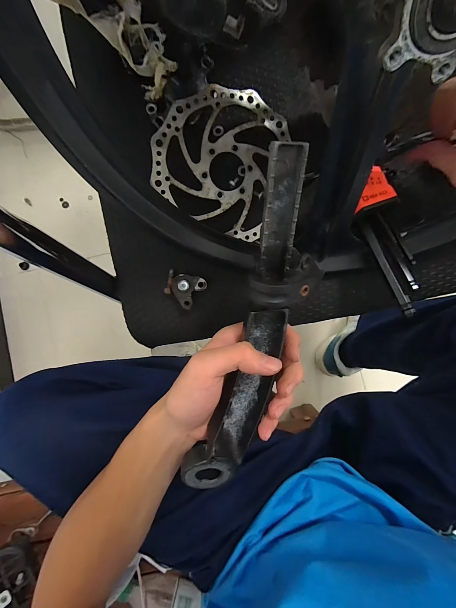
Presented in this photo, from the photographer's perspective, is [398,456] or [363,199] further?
[398,456]

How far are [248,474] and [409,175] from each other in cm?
40.0

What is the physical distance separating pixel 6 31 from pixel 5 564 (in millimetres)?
793

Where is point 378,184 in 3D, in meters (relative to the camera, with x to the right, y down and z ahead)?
(0.146, -0.116, 0.256)

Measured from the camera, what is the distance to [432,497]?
305 mm

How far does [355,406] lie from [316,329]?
36.5cm

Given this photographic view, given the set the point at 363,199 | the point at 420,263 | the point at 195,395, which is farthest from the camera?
the point at 420,263

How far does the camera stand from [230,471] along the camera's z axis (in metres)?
0.213

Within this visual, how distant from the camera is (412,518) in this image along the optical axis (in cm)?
30.2

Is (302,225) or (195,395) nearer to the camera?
(195,395)

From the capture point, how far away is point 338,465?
0.345m

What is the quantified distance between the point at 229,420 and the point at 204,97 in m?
0.308

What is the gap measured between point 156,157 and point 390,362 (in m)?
0.484

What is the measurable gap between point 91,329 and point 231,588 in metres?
0.690

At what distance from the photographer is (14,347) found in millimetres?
736

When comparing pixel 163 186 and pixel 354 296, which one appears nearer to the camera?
pixel 163 186

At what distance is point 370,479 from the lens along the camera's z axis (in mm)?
334

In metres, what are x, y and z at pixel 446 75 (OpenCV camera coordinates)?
(0.096, -0.101, 0.117)

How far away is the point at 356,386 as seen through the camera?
2.325 ft

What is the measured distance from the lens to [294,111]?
284 millimetres

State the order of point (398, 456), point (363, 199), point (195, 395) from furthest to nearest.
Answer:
point (398, 456)
point (363, 199)
point (195, 395)

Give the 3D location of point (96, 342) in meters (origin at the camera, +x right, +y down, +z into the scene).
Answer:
(-0.396, 0.114, 0.798)

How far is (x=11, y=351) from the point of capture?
73.1 centimetres
